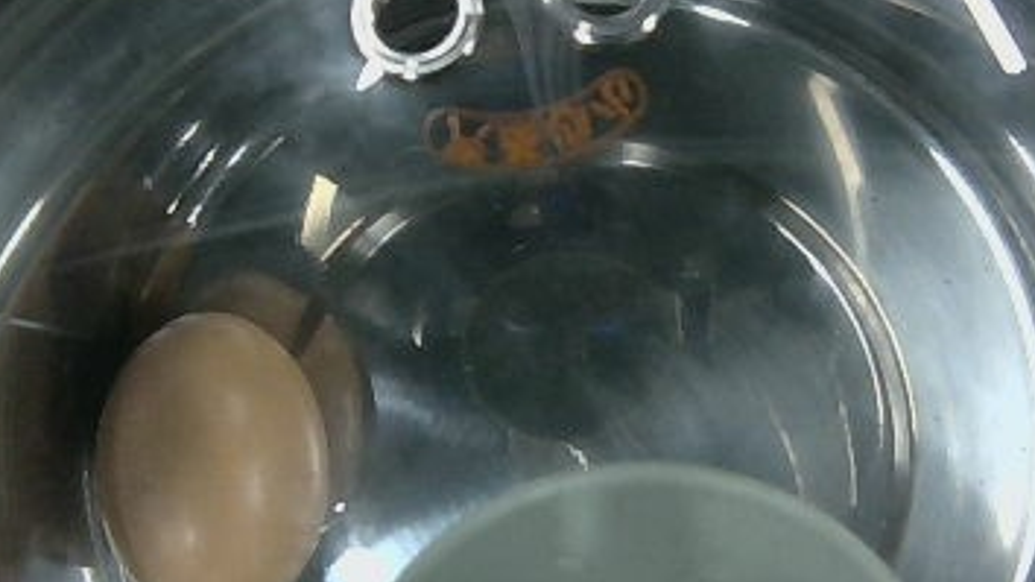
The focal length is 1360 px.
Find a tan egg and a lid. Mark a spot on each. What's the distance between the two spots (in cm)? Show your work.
Tan egg: pixel (214, 440), depth: about 24.5 cm
Lid: pixel (907, 244), depth: about 27.0 cm
Difference across the image: about 13.6 cm
Depth difference = 27.0 - 24.5 = 2.5 cm
Straight-line distance = sqrt(difference across the image^2 + depth difference^2) = sqrt(13.6^2 + 2.5^2) = 13.8 cm
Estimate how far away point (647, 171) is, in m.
0.27
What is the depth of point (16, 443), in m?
0.22
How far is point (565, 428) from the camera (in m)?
0.28
